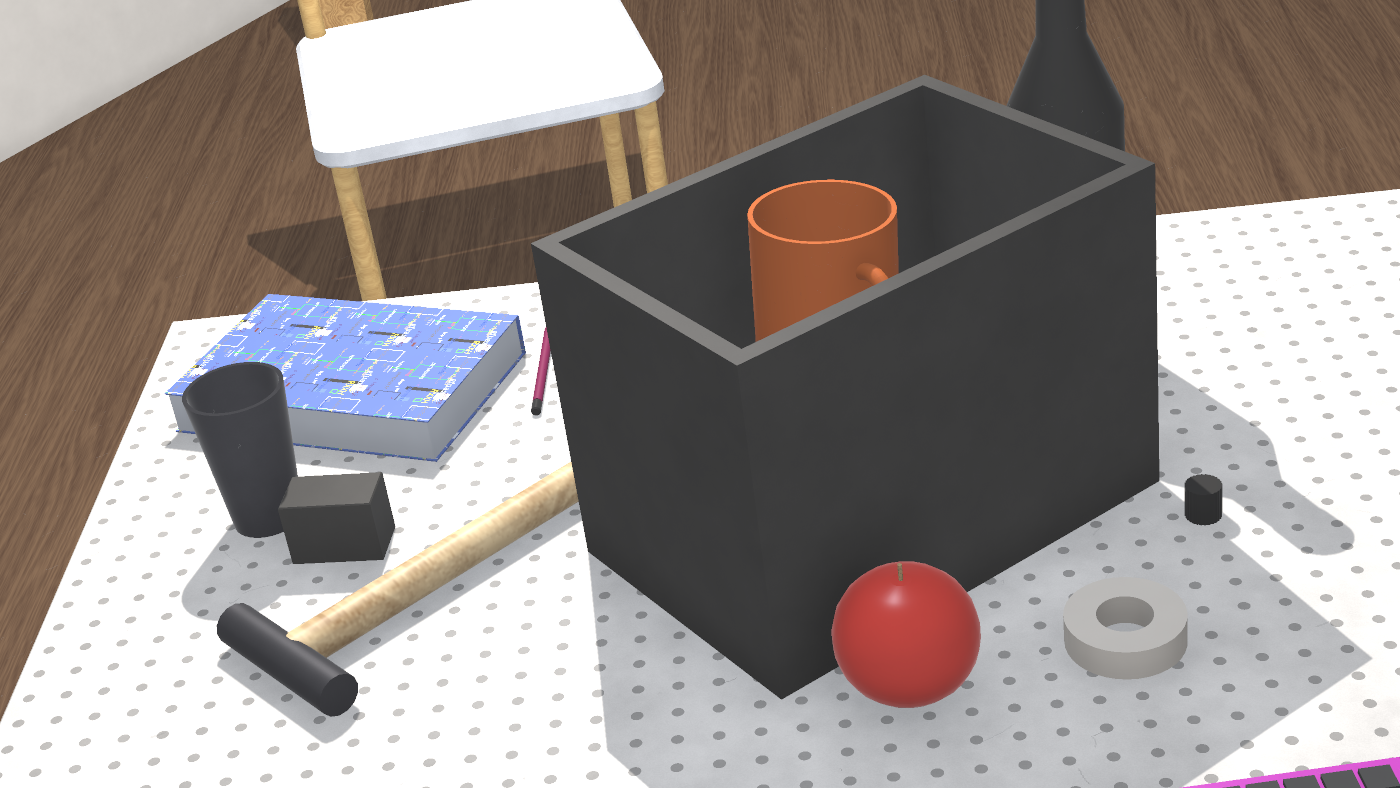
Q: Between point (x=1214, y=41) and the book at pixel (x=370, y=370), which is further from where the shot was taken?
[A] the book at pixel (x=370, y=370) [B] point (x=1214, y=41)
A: [B] point (x=1214, y=41)
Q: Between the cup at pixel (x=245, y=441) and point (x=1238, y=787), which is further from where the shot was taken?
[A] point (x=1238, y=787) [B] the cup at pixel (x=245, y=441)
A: [B] the cup at pixel (x=245, y=441)
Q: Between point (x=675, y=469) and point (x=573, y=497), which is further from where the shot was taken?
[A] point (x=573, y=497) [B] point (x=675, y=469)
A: [A] point (x=573, y=497)
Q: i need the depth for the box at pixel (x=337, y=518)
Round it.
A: 4ft
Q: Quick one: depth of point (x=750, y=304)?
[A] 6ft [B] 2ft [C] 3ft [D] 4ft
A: [D] 4ft
